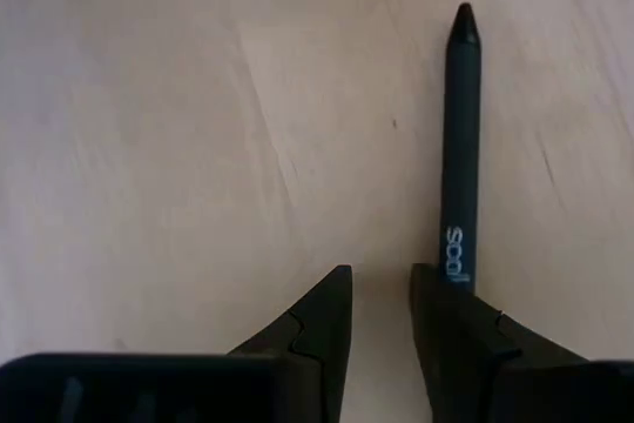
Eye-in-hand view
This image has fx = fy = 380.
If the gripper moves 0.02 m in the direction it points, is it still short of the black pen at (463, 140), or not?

No

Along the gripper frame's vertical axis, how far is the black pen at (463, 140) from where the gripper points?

Up by 0.039 m.

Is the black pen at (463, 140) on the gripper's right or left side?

Right.

